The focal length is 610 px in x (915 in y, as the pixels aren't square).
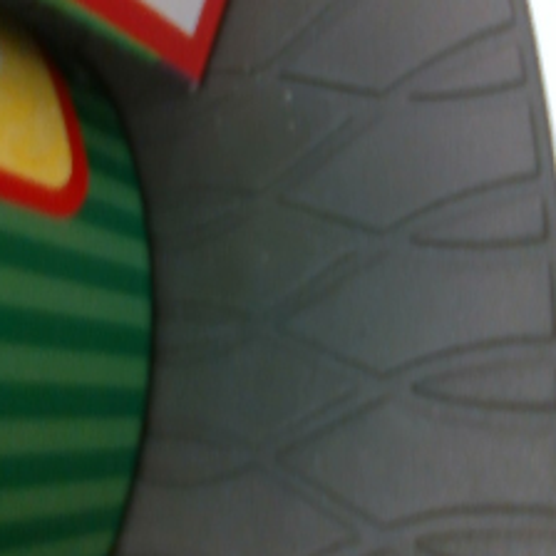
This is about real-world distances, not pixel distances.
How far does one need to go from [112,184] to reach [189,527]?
30 millimetres

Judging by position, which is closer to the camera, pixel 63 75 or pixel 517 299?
pixel 517 299

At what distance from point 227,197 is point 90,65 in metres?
0.026

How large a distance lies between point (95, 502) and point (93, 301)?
0.054 ft

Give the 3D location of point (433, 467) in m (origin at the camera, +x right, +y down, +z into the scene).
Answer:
(0.014, 0.012, 0.060)

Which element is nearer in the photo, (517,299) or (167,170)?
(517,299)

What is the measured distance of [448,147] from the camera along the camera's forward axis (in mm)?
61

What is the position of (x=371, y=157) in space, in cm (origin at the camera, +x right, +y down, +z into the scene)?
(0.9, -0.9, 6.6)

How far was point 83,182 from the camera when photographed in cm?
7.3

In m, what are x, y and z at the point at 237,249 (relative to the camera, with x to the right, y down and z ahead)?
(-0.006, -0.002, 0.074)

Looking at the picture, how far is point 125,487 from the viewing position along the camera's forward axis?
0.078 meters

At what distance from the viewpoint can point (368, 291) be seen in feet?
0.211

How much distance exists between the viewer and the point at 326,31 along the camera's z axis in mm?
70

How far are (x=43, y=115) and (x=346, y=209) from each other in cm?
3.6

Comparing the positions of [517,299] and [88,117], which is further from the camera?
[88,117]

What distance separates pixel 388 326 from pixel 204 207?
27mm

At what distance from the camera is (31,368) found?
0.064 meters

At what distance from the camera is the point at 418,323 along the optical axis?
0.201ft

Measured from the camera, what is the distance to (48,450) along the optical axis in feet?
0.220

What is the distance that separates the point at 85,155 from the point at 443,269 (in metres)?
0.043

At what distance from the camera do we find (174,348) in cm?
7.8
